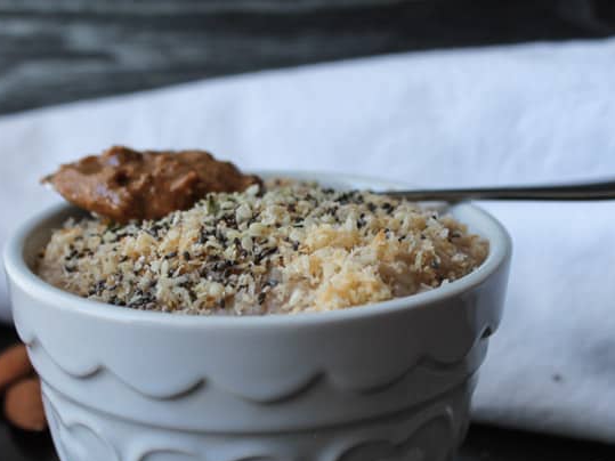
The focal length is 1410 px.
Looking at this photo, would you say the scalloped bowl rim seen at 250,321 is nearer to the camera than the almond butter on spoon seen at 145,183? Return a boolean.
True

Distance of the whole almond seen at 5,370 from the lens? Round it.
~43 cm.

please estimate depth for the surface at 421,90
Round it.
~48 cm.

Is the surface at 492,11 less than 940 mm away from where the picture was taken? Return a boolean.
True

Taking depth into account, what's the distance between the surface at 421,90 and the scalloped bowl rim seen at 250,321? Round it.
~22 cm.

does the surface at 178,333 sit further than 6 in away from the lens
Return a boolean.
True

